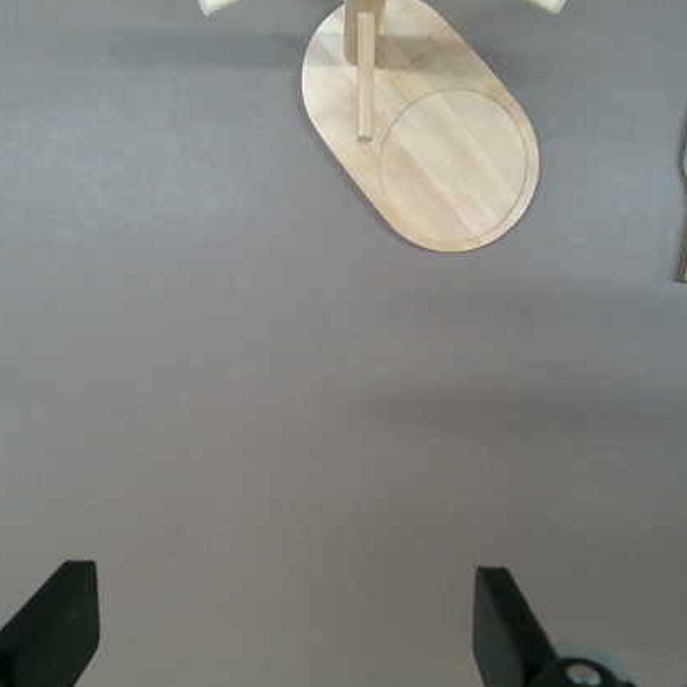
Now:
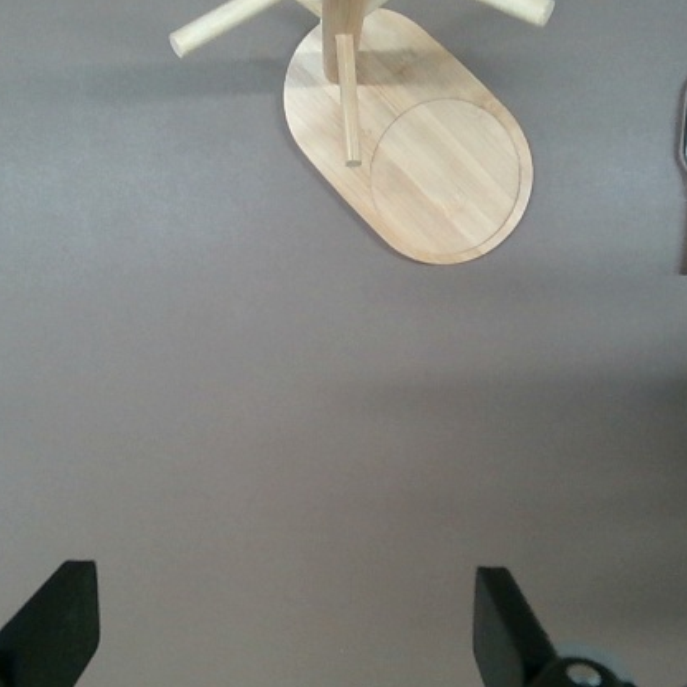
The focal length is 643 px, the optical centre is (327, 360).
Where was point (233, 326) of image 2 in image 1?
[234, 295]
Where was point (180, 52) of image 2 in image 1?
[207, 10]
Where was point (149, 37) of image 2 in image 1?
[175, 1]
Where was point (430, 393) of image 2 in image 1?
[421, 378]
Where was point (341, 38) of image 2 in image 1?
[362, 17]
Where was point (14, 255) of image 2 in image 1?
[24, 207]
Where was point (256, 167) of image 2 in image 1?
[269, 141]
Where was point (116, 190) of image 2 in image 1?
[130, 152]
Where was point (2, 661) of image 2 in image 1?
on the gripper
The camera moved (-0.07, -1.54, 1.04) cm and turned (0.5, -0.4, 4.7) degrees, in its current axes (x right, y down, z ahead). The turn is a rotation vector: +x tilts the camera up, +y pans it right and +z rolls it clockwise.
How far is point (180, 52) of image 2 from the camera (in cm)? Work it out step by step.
In image 1: (207, 10)
Lens distortion: small
With the camera's turn undone = (207, 10) rotated by (-0.5, 0.4, -4.7) degrees = (184, 28)
Shift in y = 28 − 52 = -24 px
Pixels from centre = 28 − 360 = -332 px
Depth = (focal length × move down − pixels from centre × move ahead) / shift = (643 × (-1.54) − (-332) × 1.04) / (-24) = (-990.22 − (-345.28)) / (-24) = -644.94 / (-24) = 26.9 cm
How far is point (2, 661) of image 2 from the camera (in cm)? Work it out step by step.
In image 1: it moves with the camera, so can't triangulate
Depth by eye ≈ 11.4 cm
